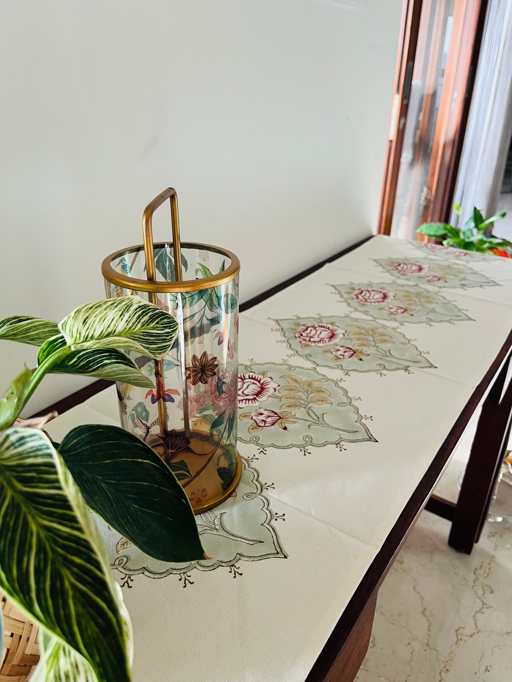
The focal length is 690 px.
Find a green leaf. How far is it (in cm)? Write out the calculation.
Pixel: (132, 491)
Edge pixels: (74, 428), (198, 559)
Size in pixels = sqrt((198 - 74)^2 + (559 - 428)^2) = 180 px
Actual size ≈ 13.3 cm
Depth = focal length * actual size / size in pixels = 690 * 13.3 / 180 = 51.0 cm
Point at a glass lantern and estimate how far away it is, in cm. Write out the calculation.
Pixel: (192, 360)
Edge pixels: (164, 191), (205, 510)
Size in pixels = sqrt((205 - 164)^2 + (510 - 191)^2) = 322 px
Actual size ≈ 34.2 cm
Depth = focal length * actual size / size in pixels = 690 * 34.2 / 322 = 73.3 cm
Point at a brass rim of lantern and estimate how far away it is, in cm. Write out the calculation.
Pixel: (170, 285)
Edge pixels: (102, 273), (239, 270)
Size in pixels = sqrt((239 - 102)^2 + (273 - 270)^2) = 137 px
Actual size ≈ 12.9 cm
Depth = focal length * actual size / size in pixels = 690 * 12.9 / 137 = 65.0 cm
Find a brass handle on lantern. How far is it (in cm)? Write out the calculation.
Pixel: (154, 295)
Edge pixels: (160, 195), (164, 434)
Size in pixels = sqrt((164 - 160)^2 + (434 - 195)^2) = 239 px
Actual size ≈ 23.1 cm
Depth = focal length * actual size / size in pixels = 690 * 23.1 / 239 = 66.7 cm
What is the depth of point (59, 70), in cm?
83.8
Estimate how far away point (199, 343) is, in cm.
70.5
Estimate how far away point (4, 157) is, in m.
0.81
